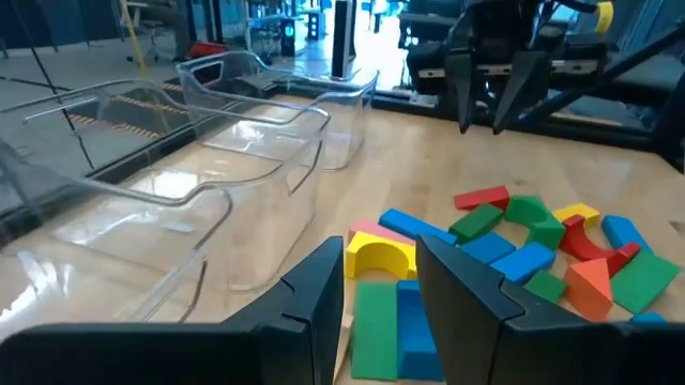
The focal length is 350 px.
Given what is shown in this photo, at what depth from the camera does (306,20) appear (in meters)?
4.140

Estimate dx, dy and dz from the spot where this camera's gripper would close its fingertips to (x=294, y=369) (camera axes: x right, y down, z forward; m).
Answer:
(-0.018, 0.007, -0.059)

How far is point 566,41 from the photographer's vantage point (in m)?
0.310

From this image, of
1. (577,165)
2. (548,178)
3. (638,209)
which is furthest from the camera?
(577,165)

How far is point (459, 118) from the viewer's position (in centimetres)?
33.5

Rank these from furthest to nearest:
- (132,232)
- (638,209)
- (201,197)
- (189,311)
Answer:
(638,209) → (132,232) → (189,311) → (201,197)

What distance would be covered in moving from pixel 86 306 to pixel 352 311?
0.194 meters

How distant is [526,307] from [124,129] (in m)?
0.472

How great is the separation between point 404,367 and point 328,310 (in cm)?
16.1

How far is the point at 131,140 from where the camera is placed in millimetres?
430

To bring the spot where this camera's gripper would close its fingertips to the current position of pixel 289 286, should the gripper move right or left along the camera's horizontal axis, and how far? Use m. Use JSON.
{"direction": "left", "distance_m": 0.022}

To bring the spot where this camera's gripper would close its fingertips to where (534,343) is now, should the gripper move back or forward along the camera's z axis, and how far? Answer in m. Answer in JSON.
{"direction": "back", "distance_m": 0.060}

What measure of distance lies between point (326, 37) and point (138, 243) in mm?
4625

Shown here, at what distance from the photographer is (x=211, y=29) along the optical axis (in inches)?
137.78

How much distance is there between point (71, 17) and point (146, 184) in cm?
441.1

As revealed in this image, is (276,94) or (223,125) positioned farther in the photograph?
(276,94)

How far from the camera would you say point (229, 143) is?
0.496m

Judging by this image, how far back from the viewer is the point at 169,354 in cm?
3.5

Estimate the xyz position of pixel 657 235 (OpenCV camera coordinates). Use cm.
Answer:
(33.9, 4.3, 37.2)

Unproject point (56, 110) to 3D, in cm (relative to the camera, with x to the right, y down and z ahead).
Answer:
(-27.1, -8.0, 32.2)

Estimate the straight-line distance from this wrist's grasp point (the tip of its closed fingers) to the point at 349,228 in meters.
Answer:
0.242

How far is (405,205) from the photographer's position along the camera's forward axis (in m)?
0.393

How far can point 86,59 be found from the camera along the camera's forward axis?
3552mm

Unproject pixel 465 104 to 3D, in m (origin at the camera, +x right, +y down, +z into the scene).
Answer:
(0.117, -0.090, 0.337)

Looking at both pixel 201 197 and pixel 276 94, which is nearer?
pixel 201 197

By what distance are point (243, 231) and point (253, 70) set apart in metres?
0.493

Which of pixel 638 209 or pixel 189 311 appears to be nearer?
pixel 189 311
